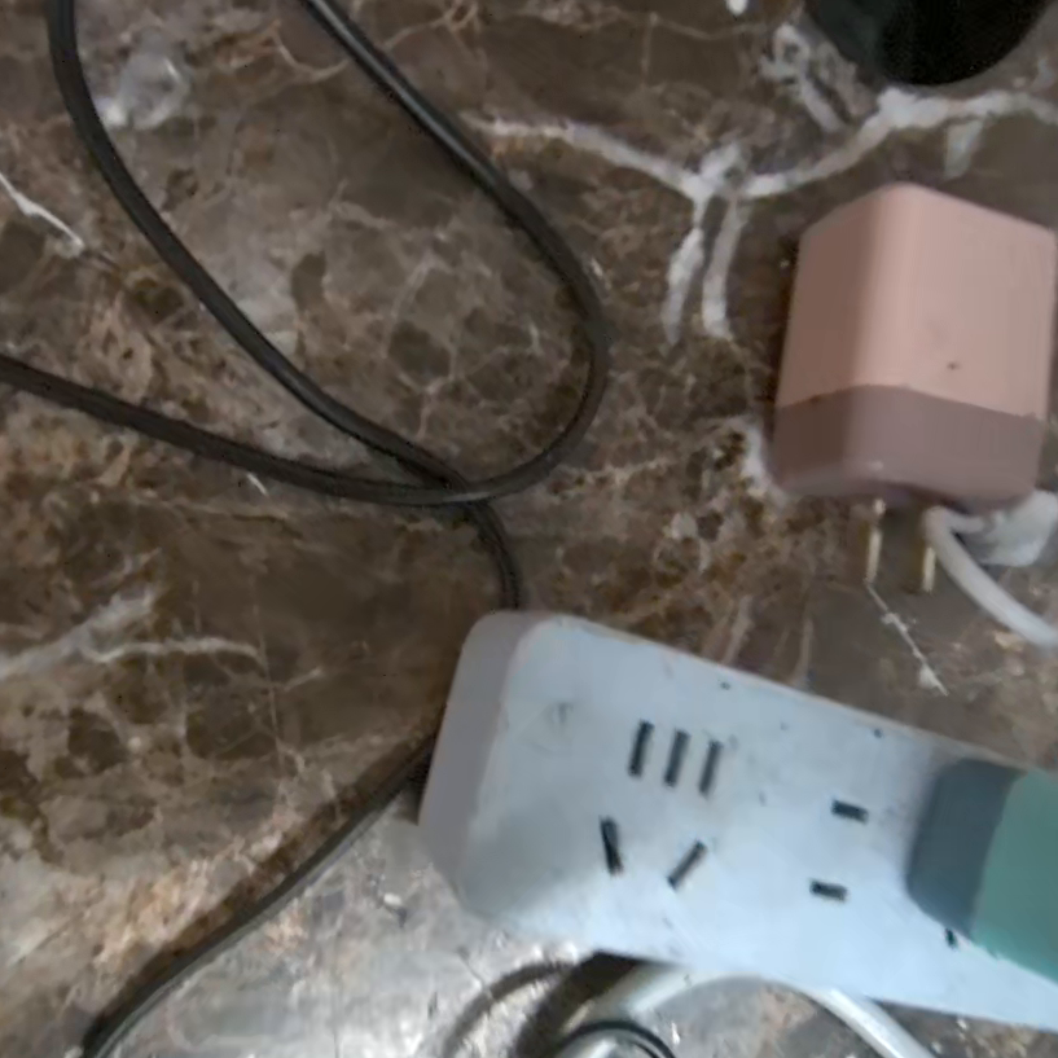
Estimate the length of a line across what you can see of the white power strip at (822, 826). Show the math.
Actual size ≈ 4.3 cm
Edges: (784, 984), (851, 708)
Apparent size = √((851 - 784)² + (984 - 708)²) = 284 px
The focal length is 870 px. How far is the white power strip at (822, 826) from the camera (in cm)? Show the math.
Distance from the camera = focal length · actual size / apparent size = 870 · 4.3 / 284 = 13.2 cm
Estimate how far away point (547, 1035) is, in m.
0.164
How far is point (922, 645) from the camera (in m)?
0.183
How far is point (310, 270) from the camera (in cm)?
13.8
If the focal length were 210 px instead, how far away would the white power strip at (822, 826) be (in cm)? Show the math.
Distance from the camera = focal length · actual size / apparent size = 210 · 4.3 / 284 = 3.2 cm
